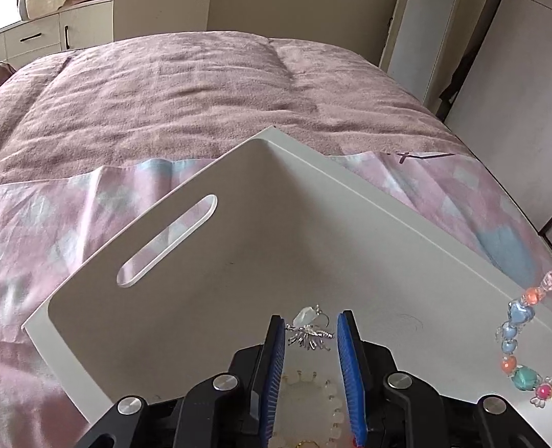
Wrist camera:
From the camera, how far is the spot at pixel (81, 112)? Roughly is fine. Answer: about 379 mm
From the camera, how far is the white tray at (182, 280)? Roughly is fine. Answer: about 204 mm
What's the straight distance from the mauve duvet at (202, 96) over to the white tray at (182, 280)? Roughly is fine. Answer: about 314 mm
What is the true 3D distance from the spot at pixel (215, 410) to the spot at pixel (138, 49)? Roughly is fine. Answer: about 687 mm
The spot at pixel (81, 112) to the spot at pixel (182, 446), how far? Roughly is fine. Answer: about 474 mm
